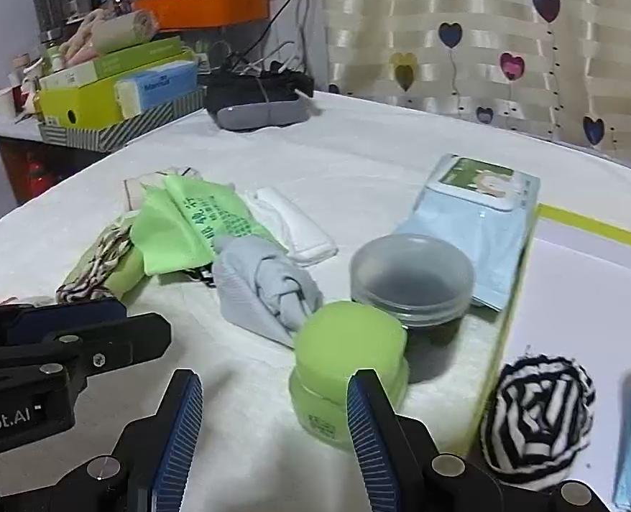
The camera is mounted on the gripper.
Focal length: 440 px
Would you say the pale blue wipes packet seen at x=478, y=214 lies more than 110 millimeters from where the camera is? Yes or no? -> Yes.
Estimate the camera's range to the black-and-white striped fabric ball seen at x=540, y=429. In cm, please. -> 17.6 centimeters.
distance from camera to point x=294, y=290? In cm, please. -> 25.0 centimeters.
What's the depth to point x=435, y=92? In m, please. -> 0.748 meters.
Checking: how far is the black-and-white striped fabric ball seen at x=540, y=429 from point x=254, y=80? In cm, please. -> 55.9 centimeters.
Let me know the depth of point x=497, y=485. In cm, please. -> 7.8 centimeters.
